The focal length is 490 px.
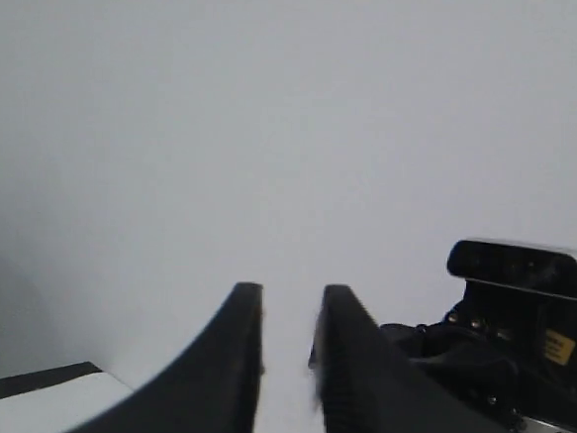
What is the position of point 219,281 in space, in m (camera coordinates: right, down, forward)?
(-0.102, 0.096, 0.726)

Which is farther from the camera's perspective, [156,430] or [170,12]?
[170,12]

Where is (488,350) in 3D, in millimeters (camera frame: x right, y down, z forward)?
(92, 61, 231)

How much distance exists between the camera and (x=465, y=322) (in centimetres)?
26.5

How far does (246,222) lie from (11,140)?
1.503 ft

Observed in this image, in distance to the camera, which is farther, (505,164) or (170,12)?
(170,12)

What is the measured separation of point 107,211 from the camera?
78.7 cm

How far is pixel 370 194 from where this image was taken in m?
0.628

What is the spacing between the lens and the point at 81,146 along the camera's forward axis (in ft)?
2.606

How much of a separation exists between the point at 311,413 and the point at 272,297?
16.8cm

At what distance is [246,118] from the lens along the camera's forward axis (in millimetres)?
688

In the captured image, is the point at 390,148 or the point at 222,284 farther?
the point at 222,284

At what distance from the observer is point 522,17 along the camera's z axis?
539mm

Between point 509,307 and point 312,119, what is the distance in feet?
1.393

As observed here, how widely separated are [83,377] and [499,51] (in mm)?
755

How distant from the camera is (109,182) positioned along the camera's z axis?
78.1 cm

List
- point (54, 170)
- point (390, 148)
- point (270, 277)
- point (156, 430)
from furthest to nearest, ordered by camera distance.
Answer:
point (54, 170)
point (270, 277)
point (390, 148)
point (156, 430)

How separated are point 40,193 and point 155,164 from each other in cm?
23.1

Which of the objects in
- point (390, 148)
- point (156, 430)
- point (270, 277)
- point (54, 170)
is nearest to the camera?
point (156, 430)

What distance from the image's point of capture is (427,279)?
614 millimetres

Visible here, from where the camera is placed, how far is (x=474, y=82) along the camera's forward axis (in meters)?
0.564

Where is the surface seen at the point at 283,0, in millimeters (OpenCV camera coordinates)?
(-7, -294, 654)

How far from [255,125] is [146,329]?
367 millimetres
